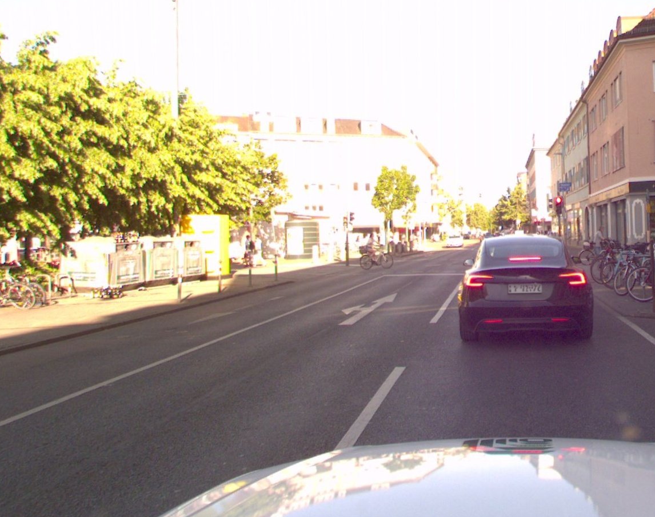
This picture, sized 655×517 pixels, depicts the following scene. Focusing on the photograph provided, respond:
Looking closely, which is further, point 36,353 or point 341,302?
point 341,302

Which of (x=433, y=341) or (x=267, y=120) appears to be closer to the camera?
(x=433, y=341)

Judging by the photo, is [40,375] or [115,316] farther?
[115,316]

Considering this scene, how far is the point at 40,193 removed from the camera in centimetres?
1759

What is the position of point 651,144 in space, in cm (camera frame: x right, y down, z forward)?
(1594, -556, 2416)

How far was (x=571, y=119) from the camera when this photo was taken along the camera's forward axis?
43.1 m

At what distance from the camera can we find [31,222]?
16.8 m

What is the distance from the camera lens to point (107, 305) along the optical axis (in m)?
16.2

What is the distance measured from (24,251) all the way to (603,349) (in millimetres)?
17064

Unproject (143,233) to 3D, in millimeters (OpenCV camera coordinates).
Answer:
(-5996, -943, 22477)

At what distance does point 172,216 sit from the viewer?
74.8 feet

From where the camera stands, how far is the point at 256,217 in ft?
125

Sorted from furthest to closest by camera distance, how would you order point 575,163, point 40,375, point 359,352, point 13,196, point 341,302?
point 575,163, point 13,196, point 341,302, point 40,375, point 359,352

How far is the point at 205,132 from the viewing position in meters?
23.5

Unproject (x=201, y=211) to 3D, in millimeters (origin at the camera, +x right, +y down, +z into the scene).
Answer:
(-4466, -1867, 24114)

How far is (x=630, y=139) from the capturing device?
81.4 ft

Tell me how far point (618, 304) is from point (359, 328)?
497 cm

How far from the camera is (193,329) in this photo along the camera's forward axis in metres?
11.3

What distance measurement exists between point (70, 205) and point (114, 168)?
5.09ft

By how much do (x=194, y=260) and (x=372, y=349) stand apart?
1498cm

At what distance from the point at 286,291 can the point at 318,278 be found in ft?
16.1

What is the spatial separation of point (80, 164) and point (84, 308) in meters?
4.66

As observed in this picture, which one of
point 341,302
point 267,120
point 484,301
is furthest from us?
point 267,120
